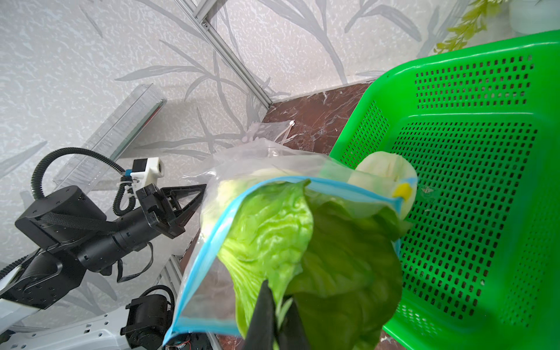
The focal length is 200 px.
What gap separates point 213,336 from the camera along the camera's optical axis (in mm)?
447

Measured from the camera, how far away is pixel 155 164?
37.1 centimetres

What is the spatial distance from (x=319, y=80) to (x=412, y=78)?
0.369 m

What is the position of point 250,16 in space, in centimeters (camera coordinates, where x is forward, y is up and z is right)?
(60.7, 46.1, -7.2)

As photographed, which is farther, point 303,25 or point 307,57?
point 307,57

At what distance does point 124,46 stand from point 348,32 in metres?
0.658

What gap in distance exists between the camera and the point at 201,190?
1.216 ft

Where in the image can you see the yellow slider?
(402, 190)

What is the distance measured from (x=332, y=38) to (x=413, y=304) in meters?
0.584

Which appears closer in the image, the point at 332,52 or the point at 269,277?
the point at 269,277

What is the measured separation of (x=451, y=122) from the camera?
346mm

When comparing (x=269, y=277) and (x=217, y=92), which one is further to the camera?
(x=217, y=92)

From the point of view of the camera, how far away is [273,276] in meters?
0.086

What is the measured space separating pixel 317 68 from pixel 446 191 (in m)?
0.507

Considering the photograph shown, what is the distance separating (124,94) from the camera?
618 millimetres

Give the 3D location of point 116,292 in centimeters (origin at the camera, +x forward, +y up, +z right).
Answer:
(67.1, -37.1, -53.5)

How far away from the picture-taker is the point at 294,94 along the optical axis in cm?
80.6

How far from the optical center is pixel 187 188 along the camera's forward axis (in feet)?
1.194
